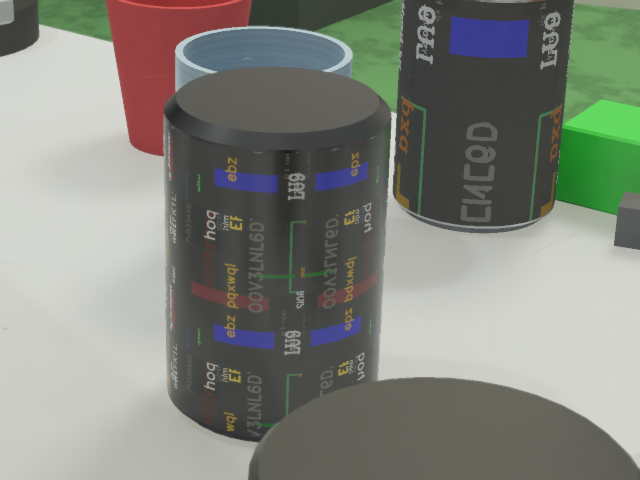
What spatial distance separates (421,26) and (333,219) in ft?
0.634

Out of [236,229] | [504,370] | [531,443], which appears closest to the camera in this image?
[531,443]

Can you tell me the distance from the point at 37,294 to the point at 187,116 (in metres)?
0.158

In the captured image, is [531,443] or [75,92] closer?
[531,443]

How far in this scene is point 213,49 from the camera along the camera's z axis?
0.650m

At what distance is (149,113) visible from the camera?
748mm

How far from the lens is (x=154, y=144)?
29.77 inches

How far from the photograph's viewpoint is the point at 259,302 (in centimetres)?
49.4

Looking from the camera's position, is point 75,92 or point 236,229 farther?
point 75,92

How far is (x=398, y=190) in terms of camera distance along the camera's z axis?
699mm

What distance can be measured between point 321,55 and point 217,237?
0.592 ft

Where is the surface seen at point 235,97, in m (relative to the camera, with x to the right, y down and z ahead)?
(-0.027, -0.046, 0.504)

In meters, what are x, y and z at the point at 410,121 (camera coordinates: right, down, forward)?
(0.039, -0.052, 0.678)

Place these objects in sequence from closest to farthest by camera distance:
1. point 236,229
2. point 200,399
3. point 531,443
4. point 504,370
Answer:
point 531,443 → point 236,229 → point 200,399 → point 504,370

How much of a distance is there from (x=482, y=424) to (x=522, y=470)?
18mm

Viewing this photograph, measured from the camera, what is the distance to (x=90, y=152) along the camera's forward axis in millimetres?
760

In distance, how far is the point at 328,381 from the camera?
1.677 ft

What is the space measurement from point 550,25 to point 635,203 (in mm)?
87

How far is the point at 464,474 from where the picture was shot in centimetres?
30.0

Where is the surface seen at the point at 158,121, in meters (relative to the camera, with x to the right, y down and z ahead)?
(-0.078, -0.057, 0.748)

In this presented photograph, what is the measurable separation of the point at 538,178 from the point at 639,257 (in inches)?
2.18

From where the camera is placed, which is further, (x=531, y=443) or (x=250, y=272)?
(x=250, y=272)

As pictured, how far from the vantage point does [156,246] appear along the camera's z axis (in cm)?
66.1
